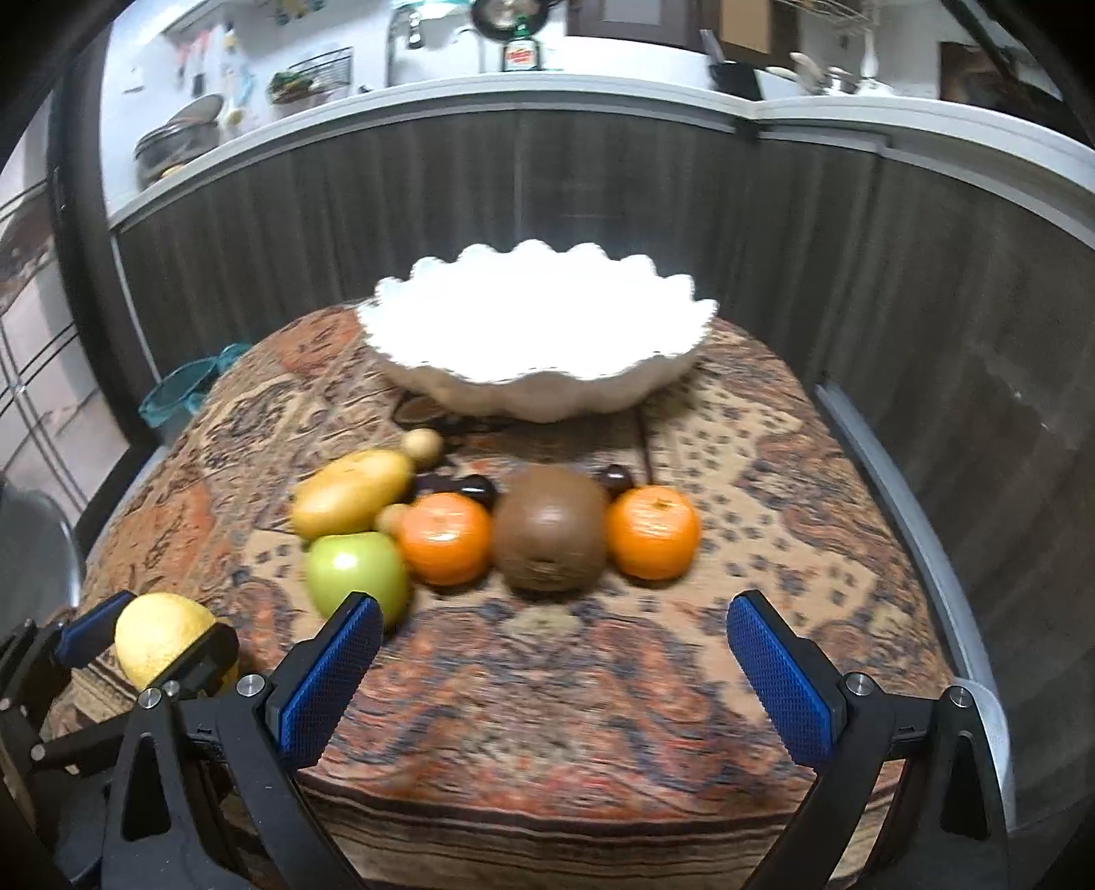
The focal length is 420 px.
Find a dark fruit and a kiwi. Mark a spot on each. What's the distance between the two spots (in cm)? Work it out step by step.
Dark fruit: pixel (617, 480), depth ~ 23.0 cm
Kiwi: pixel (549, 517), depth ~ 17.7 cm
Difference across the image ~ 4.0 cm
Depth difference = 23.0 - 17.7 = 5.3 cm
Distance = sqrt(difference across the image**2 + depth difference**2) = sqrt(4.0**2 + 5.3**2) = 6.6 cm
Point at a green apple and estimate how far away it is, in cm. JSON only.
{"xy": [340, 563], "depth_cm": 16.1}
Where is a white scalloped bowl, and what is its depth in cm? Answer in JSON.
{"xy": [541, 335], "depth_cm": 38.7}
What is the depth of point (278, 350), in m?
0.39
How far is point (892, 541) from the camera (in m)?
0.22
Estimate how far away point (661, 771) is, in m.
0.14
